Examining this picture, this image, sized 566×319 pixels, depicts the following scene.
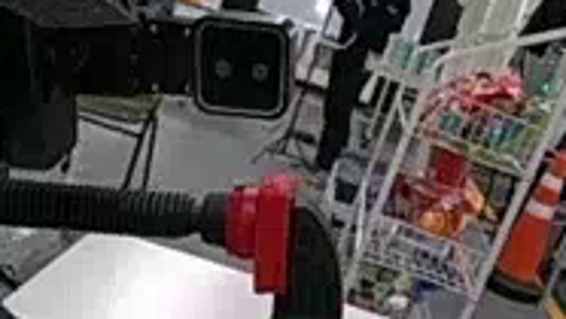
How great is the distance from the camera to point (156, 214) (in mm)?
159

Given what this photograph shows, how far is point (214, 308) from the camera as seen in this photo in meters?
0.713

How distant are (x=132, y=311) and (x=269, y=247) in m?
0.541

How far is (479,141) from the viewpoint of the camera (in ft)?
4.229

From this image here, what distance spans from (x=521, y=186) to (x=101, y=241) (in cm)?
81.1

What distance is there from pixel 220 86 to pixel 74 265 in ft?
1.455

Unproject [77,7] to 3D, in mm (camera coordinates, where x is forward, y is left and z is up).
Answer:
(180, 51, 38)

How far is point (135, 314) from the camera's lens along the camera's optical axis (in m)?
0.660

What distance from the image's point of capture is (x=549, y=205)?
320.2 cm

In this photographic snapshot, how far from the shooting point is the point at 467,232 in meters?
1.462

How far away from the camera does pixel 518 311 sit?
3134mm

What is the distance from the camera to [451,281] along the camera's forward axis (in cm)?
134.6

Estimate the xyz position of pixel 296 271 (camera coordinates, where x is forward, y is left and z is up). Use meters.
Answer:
(0.159, -0.004, -0.027)

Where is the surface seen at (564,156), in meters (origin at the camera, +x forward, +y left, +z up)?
(3.199, -1.427, 0.020)

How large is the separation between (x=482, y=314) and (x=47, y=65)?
9.666 feet

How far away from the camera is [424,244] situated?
142.6 cm
